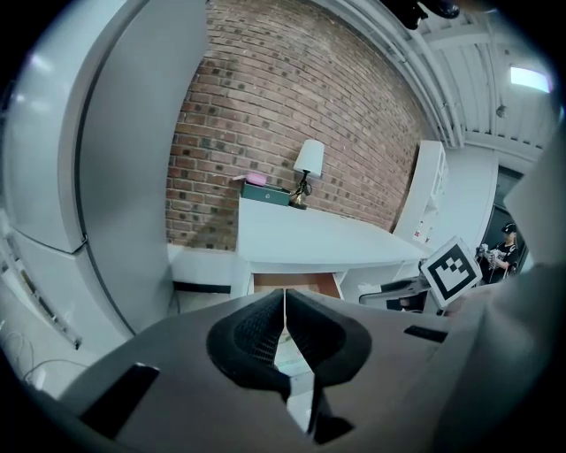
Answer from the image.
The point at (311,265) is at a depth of 29.6 cm.
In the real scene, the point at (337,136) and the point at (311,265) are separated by 97.1 cm, point to point.
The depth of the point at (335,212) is 109.1 cm.
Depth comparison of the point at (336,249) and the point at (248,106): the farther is the point at (248,106).
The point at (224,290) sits 93.4 cm from the camera.
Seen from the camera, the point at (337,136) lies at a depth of 83.4 cm.
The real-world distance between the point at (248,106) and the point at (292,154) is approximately 38.7 cm.
